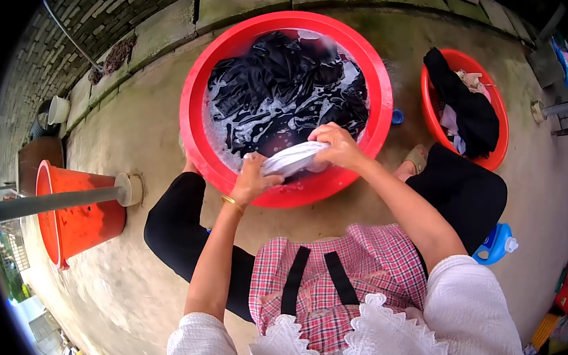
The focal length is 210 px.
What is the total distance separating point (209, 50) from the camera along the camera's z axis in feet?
2.15

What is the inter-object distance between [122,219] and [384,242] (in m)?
1.23

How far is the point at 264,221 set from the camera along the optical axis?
79.4cm

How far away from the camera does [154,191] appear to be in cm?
85.4

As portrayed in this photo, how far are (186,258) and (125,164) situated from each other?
34.50 inches

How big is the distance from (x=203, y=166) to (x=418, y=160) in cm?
76.5

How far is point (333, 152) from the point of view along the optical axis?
381 mm

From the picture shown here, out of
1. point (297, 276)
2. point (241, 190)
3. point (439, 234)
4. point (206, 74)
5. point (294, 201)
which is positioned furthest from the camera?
point (206, 74)

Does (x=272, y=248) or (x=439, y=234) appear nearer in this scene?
(x=439, y=234)

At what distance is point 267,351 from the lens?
0.19 m

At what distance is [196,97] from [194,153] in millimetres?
212

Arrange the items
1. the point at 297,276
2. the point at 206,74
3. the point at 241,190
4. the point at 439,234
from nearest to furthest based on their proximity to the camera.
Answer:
the point at 439,234 → the point at 241,190 → the point at 297,276 → the point at 206,74

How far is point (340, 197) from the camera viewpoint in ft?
2.41

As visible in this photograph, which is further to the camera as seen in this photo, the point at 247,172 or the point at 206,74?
the point at 206,74

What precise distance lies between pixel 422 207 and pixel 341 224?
1.527ft

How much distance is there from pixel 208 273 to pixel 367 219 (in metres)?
0.58

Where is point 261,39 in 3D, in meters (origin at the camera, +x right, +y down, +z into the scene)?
(-0.102, -0.540, 0.693)

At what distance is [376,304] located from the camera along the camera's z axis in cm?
21.2

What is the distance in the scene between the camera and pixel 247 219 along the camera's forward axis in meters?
0.81

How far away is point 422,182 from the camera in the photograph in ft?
1.72

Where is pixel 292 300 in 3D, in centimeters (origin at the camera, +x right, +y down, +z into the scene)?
(1.2, 24.6, 36.7)

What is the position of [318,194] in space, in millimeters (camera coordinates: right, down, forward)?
(100, 50, 601)

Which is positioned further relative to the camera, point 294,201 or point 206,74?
point 206,74
